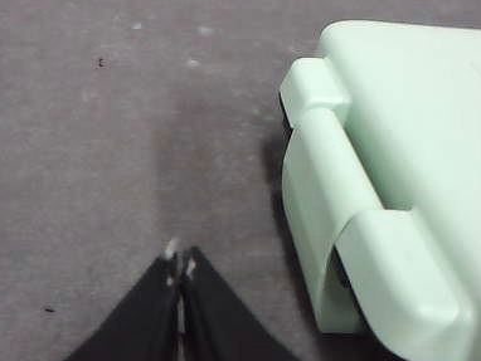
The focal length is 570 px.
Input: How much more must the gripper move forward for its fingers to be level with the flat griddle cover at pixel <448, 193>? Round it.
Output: 8 centimeters
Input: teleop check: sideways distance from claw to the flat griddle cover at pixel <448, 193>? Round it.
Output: right 9 centimeters
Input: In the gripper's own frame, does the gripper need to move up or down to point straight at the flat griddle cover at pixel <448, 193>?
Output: down
